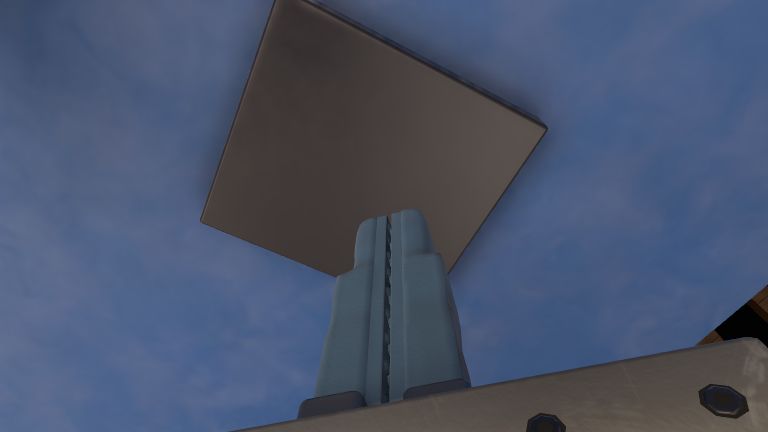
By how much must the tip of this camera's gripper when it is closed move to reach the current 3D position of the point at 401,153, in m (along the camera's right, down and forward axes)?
(0.004, -0.039, 0.073)

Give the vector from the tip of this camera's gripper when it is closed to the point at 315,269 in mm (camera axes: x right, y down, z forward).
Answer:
(-44, 23, 109)

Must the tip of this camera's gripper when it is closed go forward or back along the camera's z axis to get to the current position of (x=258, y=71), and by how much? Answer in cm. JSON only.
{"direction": "forward", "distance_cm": 5.6}

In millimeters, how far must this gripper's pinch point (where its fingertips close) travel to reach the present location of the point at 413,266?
37

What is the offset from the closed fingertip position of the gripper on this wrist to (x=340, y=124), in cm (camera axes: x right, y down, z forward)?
(-2.6, -5.2, 6.7)

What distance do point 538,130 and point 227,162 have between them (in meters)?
0.16

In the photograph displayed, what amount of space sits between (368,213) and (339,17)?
0.319ft

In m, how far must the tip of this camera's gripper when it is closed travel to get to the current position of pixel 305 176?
0.10

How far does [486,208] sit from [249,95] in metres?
0.13

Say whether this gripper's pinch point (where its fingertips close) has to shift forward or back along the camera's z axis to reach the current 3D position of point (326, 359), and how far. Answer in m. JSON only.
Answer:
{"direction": "back", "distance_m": 0.057}

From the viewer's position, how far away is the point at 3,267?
0.949 feet

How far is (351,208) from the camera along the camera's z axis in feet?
0.80

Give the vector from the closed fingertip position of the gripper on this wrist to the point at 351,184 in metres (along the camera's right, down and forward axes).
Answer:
(-0.021, -0.024, 0.082)

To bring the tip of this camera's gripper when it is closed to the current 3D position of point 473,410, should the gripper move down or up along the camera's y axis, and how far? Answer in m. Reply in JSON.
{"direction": "down", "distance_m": 0.019}

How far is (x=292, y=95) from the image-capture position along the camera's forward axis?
0.705 ft

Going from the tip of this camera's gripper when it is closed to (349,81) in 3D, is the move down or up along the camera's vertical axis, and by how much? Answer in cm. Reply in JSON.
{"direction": "up", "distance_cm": 7.0}

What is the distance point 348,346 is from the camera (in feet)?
0.32

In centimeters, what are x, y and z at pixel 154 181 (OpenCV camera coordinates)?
(-13.0, -2.0, 25.8)

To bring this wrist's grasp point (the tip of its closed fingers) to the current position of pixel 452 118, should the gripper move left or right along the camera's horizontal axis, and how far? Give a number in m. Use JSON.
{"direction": "right", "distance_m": 0.028}

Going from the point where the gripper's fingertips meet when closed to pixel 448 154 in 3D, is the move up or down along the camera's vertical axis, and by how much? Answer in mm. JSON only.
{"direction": "up", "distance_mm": 38}
